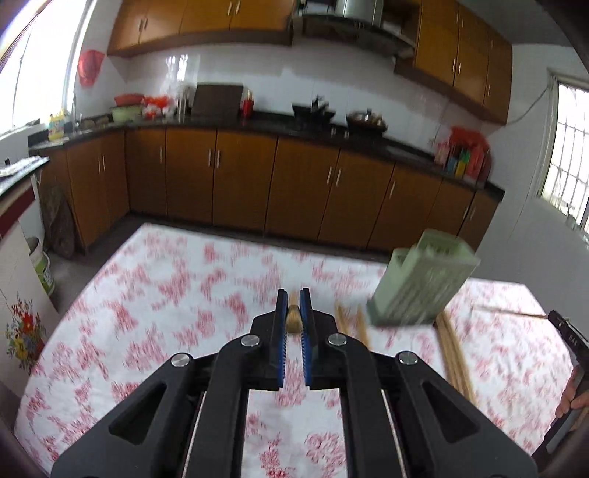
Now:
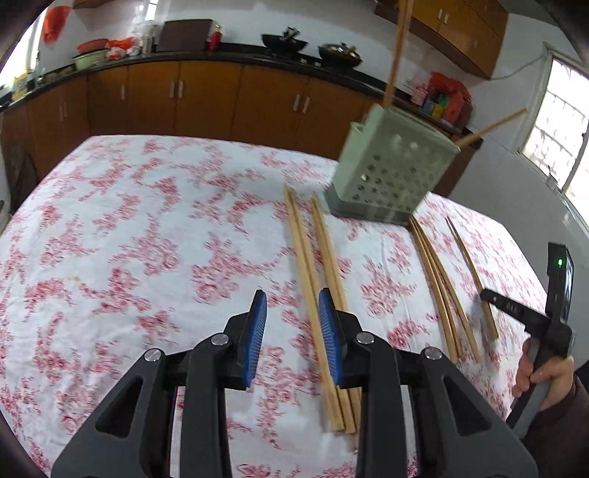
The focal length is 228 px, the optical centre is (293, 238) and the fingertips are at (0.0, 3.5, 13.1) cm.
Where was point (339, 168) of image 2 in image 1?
[380, 289]
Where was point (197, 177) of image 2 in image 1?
[260, 294]
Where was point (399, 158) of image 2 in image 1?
[430, 283]
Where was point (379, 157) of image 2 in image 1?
[414, 285]
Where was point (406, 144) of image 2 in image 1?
[437, 273]
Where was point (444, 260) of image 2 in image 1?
[463, 348]
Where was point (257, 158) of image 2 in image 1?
[309, 272]
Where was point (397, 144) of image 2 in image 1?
[429, 275]
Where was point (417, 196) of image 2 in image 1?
[443, 303]
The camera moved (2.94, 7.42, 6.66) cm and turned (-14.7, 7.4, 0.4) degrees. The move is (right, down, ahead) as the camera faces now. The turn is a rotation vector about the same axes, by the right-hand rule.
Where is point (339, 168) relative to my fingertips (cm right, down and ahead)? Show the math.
Match in image 1: (380, 289)
Lens distortion: too large to triangulate
Depth by eye ≈ 26.2 cm
Right of the camera ≈ 5.6 cm
Down from the camera ≈ -8.5 cm
From the fingertips = (right, down, depth) − fingertips = (5.6, -8.5, 26.2) − (0.0, 3.5, 13.1) = (5.6, -12.0, 13.1) cm
Would the fingertips close on that exact spot? no
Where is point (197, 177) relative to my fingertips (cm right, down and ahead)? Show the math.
Match in image 1: (260, 294)
Lens distortion: too large to triangulate
Depth by eye ≈ 25.1 cm
Right of the camera ≈ -11.7 cm
Down from the camera ≈ -7.5 cm
From the fingertips = (right, down, depth) − fingertips = (-11.7, -7.5, 25.1) − (0.0, 3.5, 13.1) = (-11.7, -11.0, 12.0) cm
Would the fingertips close on that exact spot? no
